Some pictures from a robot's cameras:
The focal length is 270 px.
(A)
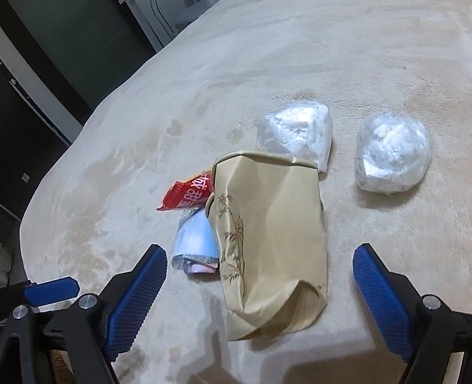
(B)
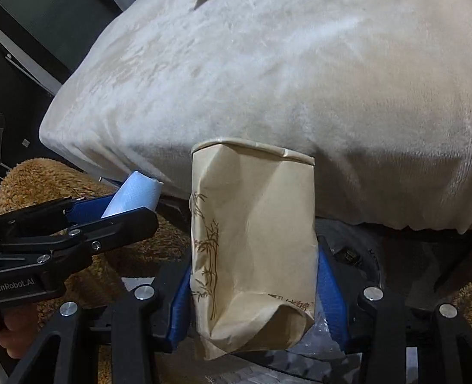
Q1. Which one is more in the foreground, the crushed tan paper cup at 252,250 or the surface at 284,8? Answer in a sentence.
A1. The crushed tan paper cup at 252,250 is nearer.

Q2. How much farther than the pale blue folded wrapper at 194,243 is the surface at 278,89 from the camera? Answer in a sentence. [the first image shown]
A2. Depth difference is 2.9 inches.

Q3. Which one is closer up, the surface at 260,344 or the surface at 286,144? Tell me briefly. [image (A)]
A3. The surface at 260,344.

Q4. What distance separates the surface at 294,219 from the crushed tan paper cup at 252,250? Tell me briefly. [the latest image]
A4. About 0.8 inches.

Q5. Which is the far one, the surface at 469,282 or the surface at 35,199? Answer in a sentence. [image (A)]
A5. That's the surface at 35,199.

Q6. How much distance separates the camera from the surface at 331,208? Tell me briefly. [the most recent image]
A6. Close to 9.0 inches.

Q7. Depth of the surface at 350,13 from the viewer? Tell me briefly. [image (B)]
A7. Somewhere near 6.7 inches.

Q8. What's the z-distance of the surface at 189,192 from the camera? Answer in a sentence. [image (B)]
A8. It's about 12.8 inches away.

